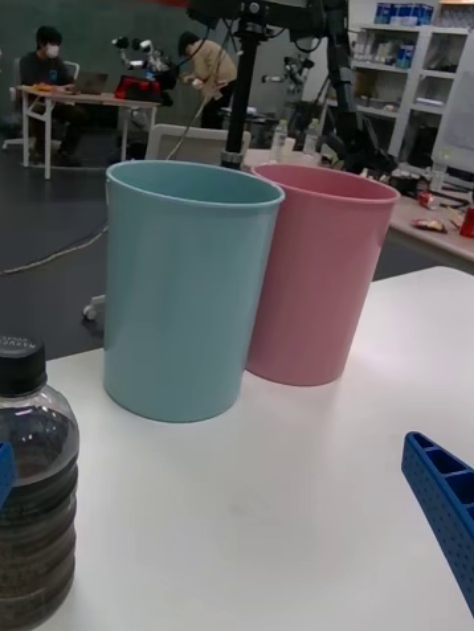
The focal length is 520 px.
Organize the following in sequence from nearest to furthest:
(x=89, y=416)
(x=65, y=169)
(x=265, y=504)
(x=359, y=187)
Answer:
(x=265, y=504), (x=89, y=416), (x=359, y=187), (x=65, y=169)

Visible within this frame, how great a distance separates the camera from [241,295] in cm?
46.7

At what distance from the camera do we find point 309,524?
0.41 meters

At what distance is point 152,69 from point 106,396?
5792mm

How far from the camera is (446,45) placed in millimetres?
6717

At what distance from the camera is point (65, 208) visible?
3.88 m

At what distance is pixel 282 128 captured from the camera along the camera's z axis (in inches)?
106.18

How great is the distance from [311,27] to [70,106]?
4.70 m

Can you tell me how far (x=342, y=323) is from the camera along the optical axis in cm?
57.9

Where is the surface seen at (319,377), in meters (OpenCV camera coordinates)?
(0.095, 0.072, 0.606)

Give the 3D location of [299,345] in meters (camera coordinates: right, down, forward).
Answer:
(0.069, 0.033, 0.576)

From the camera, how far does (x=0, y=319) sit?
2207 millimetres

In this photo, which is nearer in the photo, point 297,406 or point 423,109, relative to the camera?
point 297,406

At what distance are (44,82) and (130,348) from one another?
5.18 m

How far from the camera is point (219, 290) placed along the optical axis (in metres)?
0.45

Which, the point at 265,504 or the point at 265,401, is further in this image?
the point at 265,401

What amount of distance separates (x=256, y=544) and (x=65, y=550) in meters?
0.15

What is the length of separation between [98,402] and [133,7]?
761.7 cm

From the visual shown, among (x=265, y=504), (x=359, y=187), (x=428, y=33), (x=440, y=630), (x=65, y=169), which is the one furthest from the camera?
(x=428, y=33)

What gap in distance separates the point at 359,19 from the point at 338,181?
8363 millimetres

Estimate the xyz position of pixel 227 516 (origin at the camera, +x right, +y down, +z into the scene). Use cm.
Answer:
(-0.8, 15.8, 40.9)

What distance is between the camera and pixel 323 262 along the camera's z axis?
20.85 inches

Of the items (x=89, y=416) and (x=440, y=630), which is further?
(x=89, y=416)
